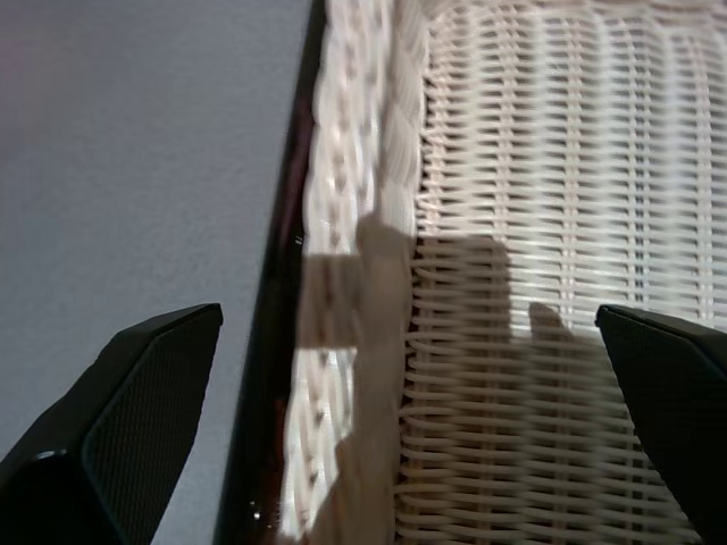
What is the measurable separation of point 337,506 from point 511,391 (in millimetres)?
81

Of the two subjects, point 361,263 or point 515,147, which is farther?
point 515,147

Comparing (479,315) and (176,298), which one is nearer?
(479,315)

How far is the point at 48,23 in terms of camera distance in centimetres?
63.4

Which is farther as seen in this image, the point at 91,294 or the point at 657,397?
the point at 91,294

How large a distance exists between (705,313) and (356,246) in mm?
132

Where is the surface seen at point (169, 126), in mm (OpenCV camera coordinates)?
(-248, -195, 572)

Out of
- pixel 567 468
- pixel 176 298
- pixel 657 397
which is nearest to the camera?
pixel 657 397

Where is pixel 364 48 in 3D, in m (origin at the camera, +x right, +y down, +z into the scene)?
(0.001, -0.058, 0.111)

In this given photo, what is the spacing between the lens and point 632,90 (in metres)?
0.165

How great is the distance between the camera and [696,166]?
160 millimetres

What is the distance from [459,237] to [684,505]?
10.4 centimetres

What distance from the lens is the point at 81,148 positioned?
0.586 m

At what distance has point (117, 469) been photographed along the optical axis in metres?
0.066

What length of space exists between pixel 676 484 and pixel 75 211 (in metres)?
0.660

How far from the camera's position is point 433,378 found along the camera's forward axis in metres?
0.159

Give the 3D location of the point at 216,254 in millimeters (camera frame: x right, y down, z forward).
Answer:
(-172, -27, 529)

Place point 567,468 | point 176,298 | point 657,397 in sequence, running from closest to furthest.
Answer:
point 657,397 → point 567,468 → point 176,298

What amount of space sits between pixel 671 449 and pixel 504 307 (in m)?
0.079

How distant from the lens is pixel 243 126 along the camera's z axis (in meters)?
0.556

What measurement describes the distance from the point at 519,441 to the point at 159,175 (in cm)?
54.5

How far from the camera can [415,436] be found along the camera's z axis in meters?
0.157

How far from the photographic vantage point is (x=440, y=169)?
0.166 metres
